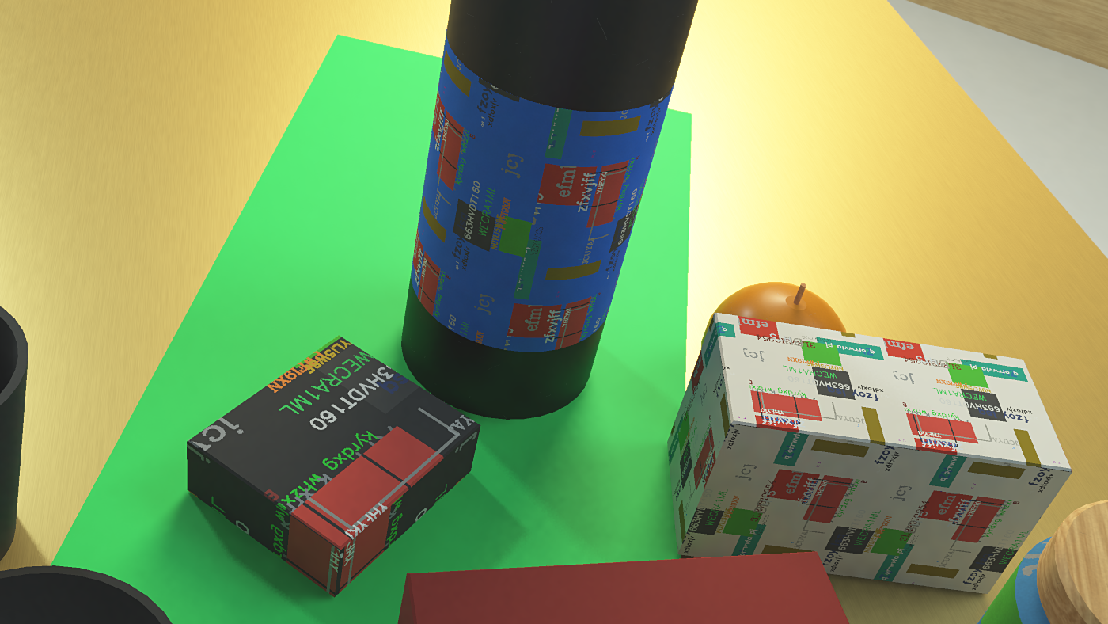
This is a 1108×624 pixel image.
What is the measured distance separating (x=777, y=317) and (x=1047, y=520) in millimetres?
156

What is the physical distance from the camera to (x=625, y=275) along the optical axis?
61.0 cm

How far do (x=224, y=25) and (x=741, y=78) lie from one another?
335 millimetres

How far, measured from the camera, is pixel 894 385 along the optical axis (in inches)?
18.18

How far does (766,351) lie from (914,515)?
0.278 ft

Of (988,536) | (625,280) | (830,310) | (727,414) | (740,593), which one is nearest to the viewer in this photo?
(740,593)

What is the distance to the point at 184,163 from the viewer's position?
0.612 metres

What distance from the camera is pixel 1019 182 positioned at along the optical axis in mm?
765

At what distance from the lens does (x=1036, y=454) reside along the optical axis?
0.447 meters

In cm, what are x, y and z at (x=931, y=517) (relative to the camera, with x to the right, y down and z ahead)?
(14.6, 7.9, 46.1)

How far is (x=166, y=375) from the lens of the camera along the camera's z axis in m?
0.498

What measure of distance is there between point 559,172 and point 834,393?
0.436 feet

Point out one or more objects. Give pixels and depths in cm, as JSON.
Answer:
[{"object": "box", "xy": [332, 462], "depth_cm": 44.2}]

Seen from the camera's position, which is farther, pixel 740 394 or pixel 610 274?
pixel 610 274

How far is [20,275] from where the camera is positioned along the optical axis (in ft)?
1.729

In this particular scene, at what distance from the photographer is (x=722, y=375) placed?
1.477 feet

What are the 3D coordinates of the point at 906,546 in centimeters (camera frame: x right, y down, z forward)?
(13.9, 9.2, 47.2)

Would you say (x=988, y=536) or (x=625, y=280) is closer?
(x=988, y=536)
